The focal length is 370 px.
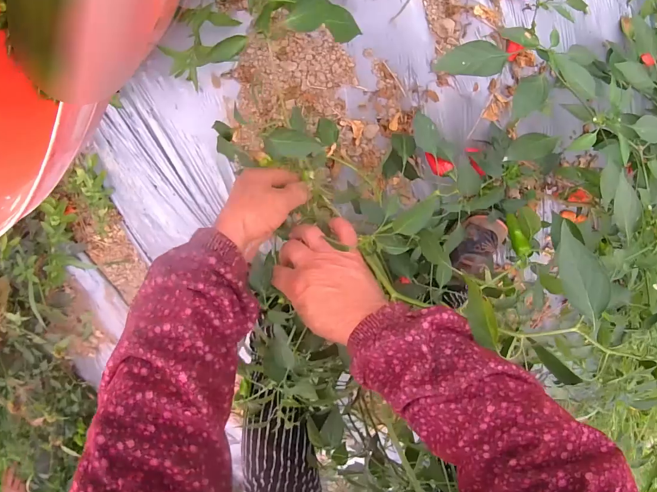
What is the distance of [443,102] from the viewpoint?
18.00 inches

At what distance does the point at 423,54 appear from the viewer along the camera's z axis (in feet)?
1.383

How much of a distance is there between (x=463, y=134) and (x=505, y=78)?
0.101 metres

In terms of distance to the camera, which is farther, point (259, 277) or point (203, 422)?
point (259, 277)

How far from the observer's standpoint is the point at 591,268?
0.739 ft

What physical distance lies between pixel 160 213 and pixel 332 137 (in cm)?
32.4

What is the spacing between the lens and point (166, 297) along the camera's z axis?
0.259 m

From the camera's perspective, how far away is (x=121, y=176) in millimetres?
551

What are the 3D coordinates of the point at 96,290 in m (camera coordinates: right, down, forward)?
(-0.566, 0.096, 0.757)

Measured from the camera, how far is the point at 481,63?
323mm

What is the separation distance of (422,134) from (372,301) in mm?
193

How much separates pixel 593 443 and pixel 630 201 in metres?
0.194

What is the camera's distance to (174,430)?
202 millimetres

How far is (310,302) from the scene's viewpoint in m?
0.334

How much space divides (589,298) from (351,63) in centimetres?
40.3

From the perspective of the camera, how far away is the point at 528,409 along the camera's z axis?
19.9 centimetres

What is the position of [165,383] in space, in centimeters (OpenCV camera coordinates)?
(-11.2, 9.0, 21.7)

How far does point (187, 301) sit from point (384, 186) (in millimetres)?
376

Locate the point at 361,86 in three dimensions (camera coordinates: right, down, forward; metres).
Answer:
(0.041, -0.220, 0.469)
